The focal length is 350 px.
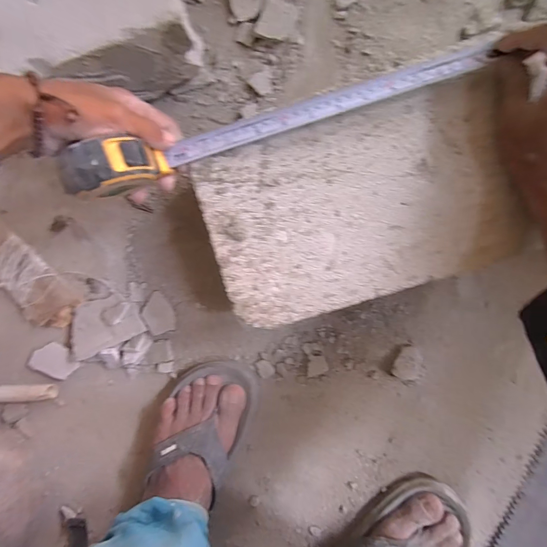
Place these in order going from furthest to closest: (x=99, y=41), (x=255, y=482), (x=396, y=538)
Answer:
1. (x=255, y=482)
2. (x=396, y=538)
3. (x=99, y=41)

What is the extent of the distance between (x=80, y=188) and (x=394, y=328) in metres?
0.370

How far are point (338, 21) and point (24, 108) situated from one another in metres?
0.363

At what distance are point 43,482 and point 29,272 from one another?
0.295m

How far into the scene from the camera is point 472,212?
0.324 m

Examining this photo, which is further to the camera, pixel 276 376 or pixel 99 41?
pixel 276 376

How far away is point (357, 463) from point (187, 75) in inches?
20.60

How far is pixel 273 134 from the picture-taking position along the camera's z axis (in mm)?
334

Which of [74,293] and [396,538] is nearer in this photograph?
[396,538]

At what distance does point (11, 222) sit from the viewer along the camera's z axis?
1.640ft

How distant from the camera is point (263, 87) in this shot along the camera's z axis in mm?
436

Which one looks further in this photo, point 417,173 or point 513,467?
point 513,467

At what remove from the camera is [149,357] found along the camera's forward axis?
46.6 centimetres

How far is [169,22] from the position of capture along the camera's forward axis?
336mm

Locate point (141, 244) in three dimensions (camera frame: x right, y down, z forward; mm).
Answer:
(-178, -39, 475)

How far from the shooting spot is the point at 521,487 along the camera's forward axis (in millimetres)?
424

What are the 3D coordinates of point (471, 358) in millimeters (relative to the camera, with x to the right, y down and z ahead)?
(243, 104, 431)

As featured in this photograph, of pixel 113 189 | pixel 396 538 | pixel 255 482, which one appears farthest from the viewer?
pixel 255 482

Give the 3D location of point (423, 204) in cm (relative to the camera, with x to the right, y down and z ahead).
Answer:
(14.0, -6.4, 32.8)

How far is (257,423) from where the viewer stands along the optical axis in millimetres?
466

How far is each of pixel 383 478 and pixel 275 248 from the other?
0.332m

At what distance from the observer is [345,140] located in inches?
13.06

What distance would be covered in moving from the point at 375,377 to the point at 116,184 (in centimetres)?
36.3
